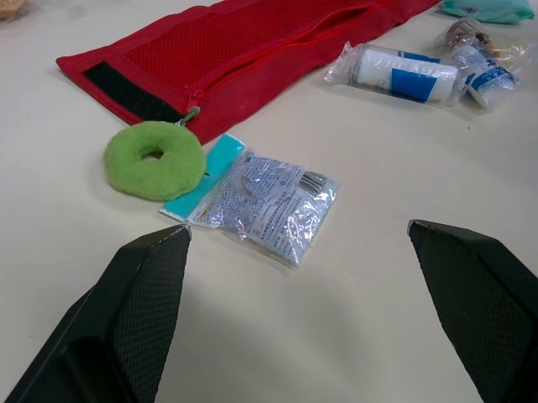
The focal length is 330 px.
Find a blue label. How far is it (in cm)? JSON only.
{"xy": [415, 86], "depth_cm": 27.1}
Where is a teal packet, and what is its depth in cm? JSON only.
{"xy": [229, 147], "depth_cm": 22.6}
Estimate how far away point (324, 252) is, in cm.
19.0
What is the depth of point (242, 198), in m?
0.190
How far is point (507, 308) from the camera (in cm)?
6.1
